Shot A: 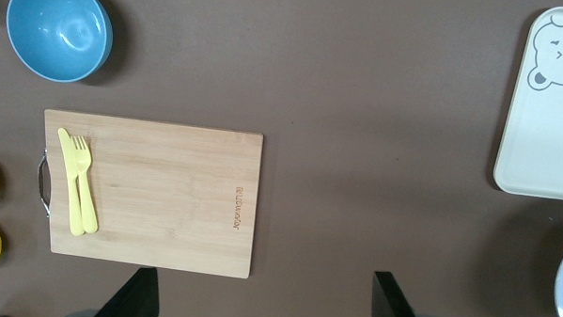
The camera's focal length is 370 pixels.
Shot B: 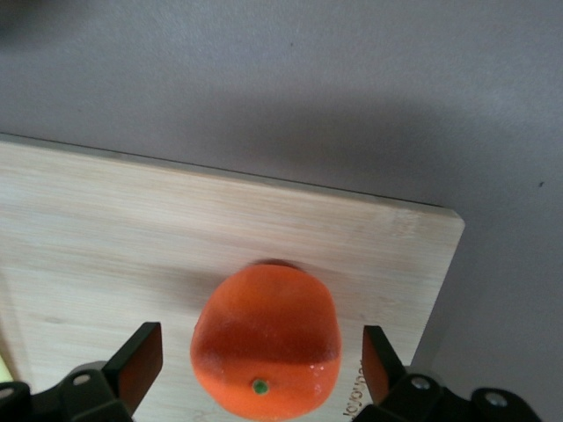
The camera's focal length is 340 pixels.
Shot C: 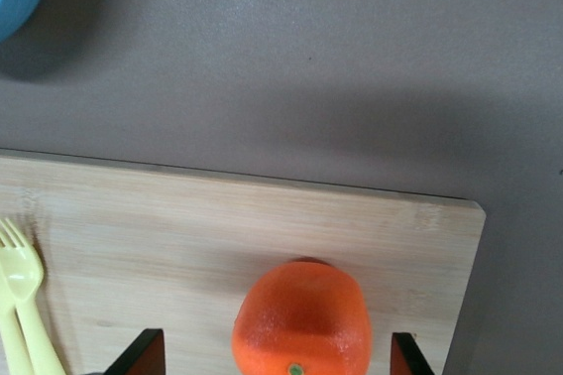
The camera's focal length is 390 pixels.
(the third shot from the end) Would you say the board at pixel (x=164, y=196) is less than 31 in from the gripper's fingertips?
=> Yep.
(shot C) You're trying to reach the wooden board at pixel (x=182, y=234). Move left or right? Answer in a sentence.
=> Measured against the claw, the wooden board at pixel (x=182, y=234) lies left.
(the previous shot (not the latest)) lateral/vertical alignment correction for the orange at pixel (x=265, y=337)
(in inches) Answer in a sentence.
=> Lining the jaws up with the orange at pixel (x=265, y=337) requires a translation of 0.1 in to the right and 0.5 in up.
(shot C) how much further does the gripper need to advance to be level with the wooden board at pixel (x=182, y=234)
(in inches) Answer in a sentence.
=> For the fingertips to be even with the wooden board at pixel (x=182, y=234), the arm must advance 2.5 in.
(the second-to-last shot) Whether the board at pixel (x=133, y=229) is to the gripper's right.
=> Nope.
